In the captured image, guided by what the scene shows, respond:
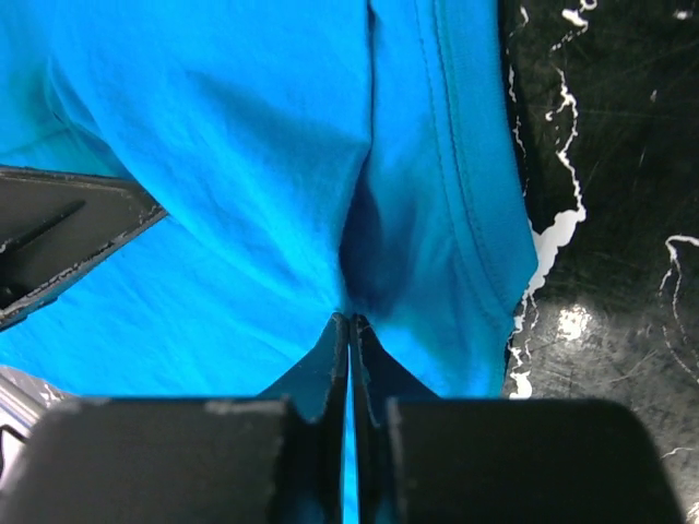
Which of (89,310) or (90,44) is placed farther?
(89,310)

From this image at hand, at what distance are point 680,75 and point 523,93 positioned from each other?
3.3 cm

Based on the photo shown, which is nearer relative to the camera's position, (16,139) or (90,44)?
(90,44)

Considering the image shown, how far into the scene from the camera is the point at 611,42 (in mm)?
98

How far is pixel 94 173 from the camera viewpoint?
0.718 ft

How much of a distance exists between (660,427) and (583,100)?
0.337 feet

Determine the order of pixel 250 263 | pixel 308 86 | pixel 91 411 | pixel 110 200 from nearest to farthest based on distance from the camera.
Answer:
pixel 91 411 → pixel 308 86 → pixel 250 263 → pixel 110 200

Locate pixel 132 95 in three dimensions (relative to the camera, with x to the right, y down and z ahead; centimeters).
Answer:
(-8.8, -6.8, 16.8)

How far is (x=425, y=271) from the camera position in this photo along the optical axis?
0.146 metres

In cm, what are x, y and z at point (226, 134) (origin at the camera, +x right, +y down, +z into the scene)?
(-4.4, -4.6, 14.8)

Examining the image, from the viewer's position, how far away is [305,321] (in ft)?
0.632

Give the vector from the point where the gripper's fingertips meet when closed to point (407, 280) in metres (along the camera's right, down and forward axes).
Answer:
(0.021, -0.015, 0.001)

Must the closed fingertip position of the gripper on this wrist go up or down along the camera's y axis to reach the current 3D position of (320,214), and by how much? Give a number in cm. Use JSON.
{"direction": "up", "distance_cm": 3.6}

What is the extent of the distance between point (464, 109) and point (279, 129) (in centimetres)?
6.2

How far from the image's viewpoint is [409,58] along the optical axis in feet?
0.394

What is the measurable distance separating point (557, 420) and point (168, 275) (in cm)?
23.6

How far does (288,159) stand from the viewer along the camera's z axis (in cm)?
14.2

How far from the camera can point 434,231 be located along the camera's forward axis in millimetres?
139

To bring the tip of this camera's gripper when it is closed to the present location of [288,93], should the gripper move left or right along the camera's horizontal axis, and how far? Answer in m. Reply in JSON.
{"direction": "left", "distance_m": 0.020}

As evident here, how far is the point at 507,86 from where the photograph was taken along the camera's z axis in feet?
0.373

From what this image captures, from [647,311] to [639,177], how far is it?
39mm

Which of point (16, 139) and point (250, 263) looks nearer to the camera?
point (250, 263)

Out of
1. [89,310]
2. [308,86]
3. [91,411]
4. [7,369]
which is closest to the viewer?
[91,411]

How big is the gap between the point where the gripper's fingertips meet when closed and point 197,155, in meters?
0.084

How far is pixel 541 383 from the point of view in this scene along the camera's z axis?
0.483 ft

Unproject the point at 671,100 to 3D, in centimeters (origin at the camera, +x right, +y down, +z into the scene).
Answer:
(7.3, -3.8, 9.7)

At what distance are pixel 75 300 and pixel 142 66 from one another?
22.9 cm
